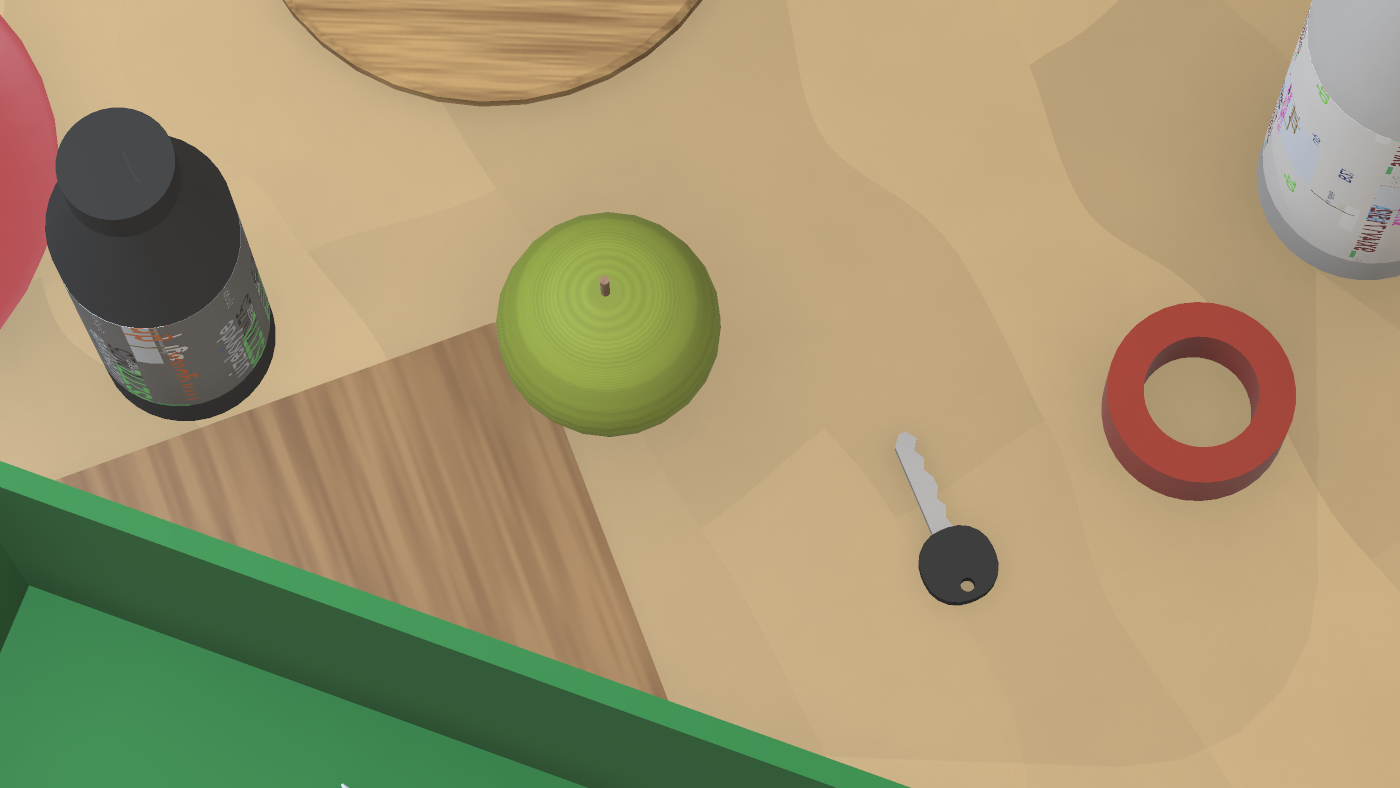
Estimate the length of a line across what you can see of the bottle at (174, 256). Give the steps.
Actual span ≈ 4.8 cm
Opposite edges: (69, 295), (243, 231)
Span in the image = √((243 − 69)² + (295 − 231)²) = 185 px
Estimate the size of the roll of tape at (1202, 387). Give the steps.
Actual span ≈ 5.5 cm
Opposite edges: (1161, 493), (1234, 309)
Span in the image = √((1234 − 1161)² + (493 − 309)²) = 198 px
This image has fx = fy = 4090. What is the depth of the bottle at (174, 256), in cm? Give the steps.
Distance = focal length × actual span ÷ span in the image = 4090 × 4.8 ÷ 185 = 106.1 cm
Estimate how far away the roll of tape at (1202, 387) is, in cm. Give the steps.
Distance = focal length × actual span ÷ span in the image = 4090 × 5.5 ÷ 198 = 113.6 cm
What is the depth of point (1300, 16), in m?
1.186
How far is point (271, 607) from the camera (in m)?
1.041
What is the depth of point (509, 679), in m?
1.018
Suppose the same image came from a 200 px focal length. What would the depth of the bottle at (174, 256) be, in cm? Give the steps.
Distance = focal length × actual span ÷ span in the image = 200 × 4.8 ÷ 185 = 5.2 cm
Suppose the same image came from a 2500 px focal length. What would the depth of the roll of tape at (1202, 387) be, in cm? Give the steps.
Distance = focal length × actual span ÷ span in the image = 2500 × 5.5 ÷ 198 = 69.4 cm
